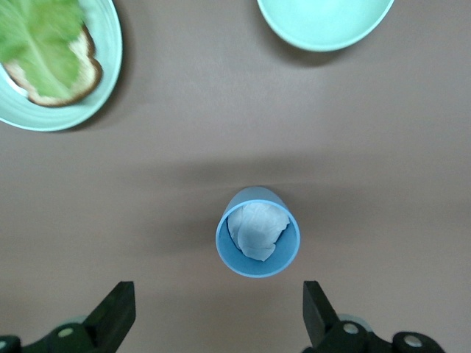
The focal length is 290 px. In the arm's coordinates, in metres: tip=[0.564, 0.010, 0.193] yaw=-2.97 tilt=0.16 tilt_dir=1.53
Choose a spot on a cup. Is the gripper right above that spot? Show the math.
Cup: pixel (246, 266)
Where the gripper would land: (232, 207)
Offset right in the image ≈ 0.013 m
Offset up in the image ≈ -0.061 m
Image right, in the arm's axes = (cos(yaw), sin(yaw)) = (cos(-2.97), sin(-2.97)) = (-0.985, -0.171)
Image up, in the arm's axes = (-sin(yaw), cos(yaw)) = (0.171, -0.985)
Move = offset right × image right + offset up × image up = 0.013 × (-0.985, -0.171) + (-0.061) × (0.171, -0.985) = (-0.023, 0.058) m
Target = tip + move = (0.564, 0.010) + (-0.023, 0.058) = (0.541, 0.068) m
Length of the move = √((-0.023)² + 0.058²) = 0.062 m
Lined up (within 0.02 m)? 0.062 ≥ 0.02, so no
